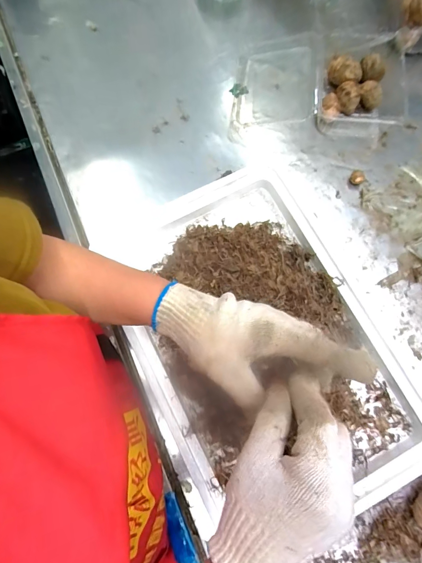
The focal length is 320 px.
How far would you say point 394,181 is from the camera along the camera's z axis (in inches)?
20.02

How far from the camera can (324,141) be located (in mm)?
537

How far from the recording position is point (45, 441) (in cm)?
17.8

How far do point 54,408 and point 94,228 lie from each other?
0.354 meters

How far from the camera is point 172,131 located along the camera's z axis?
53.4cm

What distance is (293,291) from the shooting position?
0.414 metres

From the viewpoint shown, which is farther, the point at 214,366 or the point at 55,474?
the point at 214,366

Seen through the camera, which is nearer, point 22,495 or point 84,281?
point 22,495

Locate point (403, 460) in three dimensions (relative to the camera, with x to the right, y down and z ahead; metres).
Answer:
(0.228, 0.212, 0.382)

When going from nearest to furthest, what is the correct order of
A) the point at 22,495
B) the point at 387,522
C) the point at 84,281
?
the point at 22,495 → the point at 84,281 → the point at 387,522

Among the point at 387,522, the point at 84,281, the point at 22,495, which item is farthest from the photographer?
the point at 387,522

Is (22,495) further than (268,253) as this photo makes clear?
No

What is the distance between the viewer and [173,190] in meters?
0.517

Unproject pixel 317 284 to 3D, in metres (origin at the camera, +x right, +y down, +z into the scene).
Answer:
(0.144, 0.004, 0.434)

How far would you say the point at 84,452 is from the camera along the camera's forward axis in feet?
0.650

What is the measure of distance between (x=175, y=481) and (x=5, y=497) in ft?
1.000

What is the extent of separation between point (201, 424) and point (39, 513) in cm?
26.7

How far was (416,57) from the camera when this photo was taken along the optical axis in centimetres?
57.0

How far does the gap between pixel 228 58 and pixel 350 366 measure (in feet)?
1.904

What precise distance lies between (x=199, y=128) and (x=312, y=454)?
502 millimetres

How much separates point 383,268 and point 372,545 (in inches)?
14.10

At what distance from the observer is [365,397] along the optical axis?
0.419 m

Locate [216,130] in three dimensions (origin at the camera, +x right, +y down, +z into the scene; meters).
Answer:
(0.009, -0.253, 0.538)
